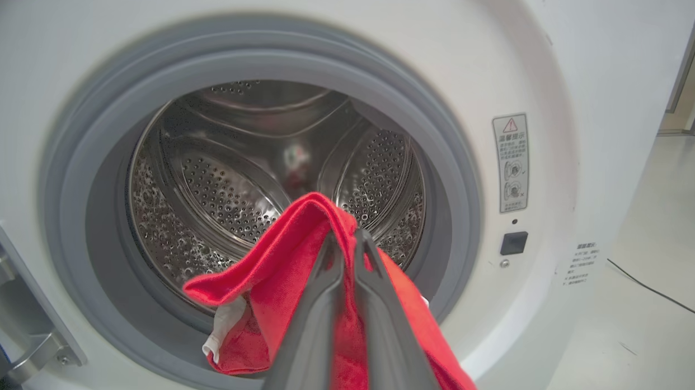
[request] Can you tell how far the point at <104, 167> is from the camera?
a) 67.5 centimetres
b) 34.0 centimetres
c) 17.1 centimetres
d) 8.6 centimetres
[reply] c
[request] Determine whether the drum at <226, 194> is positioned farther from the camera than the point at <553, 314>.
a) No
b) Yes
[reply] b
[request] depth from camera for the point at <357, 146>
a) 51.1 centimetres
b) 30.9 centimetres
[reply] a
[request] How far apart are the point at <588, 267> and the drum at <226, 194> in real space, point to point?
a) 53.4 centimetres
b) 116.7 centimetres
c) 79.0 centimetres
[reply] a
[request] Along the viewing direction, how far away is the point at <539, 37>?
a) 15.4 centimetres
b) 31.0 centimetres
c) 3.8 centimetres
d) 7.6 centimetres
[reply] a
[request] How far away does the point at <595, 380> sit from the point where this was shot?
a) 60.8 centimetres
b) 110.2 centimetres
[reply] a
